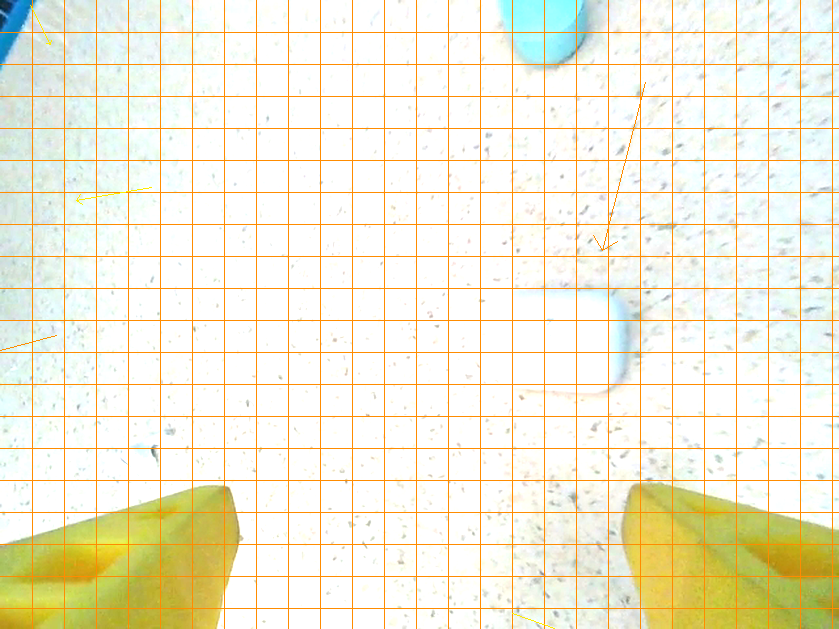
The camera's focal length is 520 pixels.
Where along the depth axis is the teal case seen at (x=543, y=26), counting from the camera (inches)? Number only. 10
